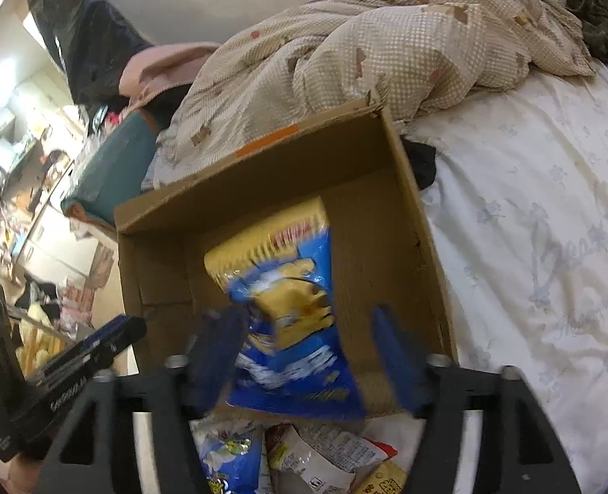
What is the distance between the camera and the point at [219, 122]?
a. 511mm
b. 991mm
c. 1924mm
a
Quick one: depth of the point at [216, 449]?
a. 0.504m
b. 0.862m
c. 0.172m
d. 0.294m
c
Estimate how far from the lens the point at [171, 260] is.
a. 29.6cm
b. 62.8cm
a
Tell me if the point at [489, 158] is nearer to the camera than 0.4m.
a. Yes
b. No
a
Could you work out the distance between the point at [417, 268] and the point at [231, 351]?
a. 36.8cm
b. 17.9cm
b
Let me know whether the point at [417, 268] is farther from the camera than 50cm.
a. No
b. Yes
a
